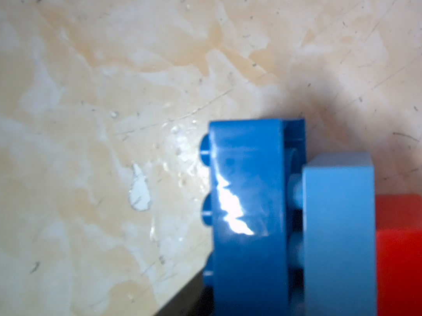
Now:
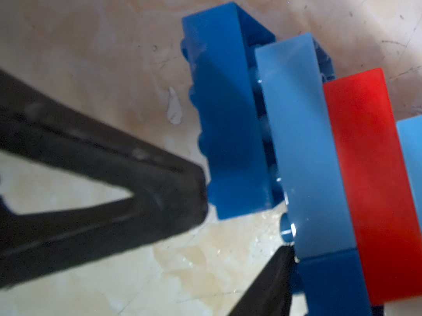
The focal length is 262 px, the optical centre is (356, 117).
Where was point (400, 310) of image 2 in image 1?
out of view
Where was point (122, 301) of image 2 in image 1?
out of view
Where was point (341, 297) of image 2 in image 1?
out of view
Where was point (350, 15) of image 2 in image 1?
[359, 100]
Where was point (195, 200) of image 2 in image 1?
moved
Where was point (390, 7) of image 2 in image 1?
[404, 96]
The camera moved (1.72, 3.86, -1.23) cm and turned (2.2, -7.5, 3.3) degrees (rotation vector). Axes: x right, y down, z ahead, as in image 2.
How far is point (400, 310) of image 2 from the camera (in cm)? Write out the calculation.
In image 1: out of view, so can't triangulate
Depth ≈ 10.6 cm
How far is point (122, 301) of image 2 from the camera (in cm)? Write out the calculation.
In image 1: out of view, so can't triangulate
Depth ≈ 12.0 cm
